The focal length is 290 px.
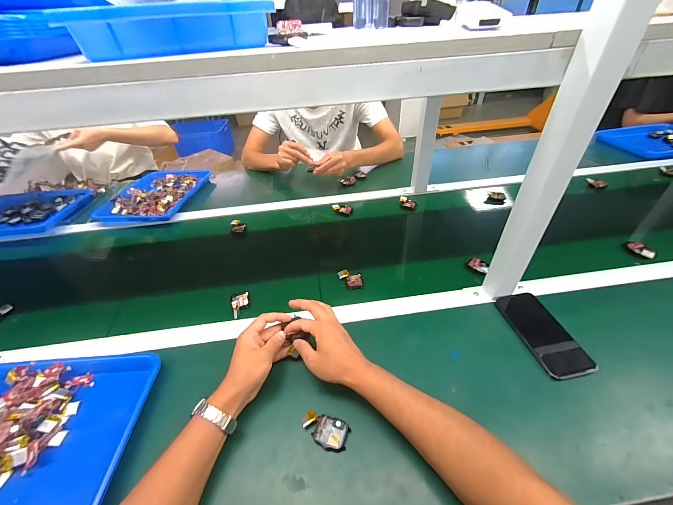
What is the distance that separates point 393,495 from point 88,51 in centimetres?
59.7

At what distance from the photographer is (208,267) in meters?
1.393

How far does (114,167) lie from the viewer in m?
1.130

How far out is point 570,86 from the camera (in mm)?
344

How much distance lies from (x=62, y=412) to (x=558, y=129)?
2.589 ft

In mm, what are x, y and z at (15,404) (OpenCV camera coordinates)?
(-473, 224, 425)

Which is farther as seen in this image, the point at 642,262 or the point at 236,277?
the point at 236,277

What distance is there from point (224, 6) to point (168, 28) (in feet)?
0.210

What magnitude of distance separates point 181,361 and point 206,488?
20.2 cm

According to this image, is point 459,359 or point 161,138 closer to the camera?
point 459,359

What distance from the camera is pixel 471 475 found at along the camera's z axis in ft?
0.980

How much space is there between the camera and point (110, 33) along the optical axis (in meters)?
0.293

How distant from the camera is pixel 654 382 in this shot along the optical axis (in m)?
0.415

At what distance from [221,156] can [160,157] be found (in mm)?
435

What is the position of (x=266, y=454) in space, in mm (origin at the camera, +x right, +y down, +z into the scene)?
(-93, 267, 381)

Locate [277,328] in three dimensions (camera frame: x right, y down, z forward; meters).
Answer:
(-0.095, 0.122, 0.466)

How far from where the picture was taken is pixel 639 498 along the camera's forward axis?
0.325m

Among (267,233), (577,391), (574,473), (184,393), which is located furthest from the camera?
(267,233)

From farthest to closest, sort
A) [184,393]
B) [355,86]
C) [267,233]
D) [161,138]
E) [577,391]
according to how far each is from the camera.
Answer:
1. [267,233]
2. [161,138]
3. [184,393]
4. [577,391]
5. [355,86]

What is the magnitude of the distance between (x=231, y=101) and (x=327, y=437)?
0.439m

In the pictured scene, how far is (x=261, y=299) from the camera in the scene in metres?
0.619

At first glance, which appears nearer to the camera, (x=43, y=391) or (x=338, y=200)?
(x=43, y=391)

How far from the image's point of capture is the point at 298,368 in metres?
0.467
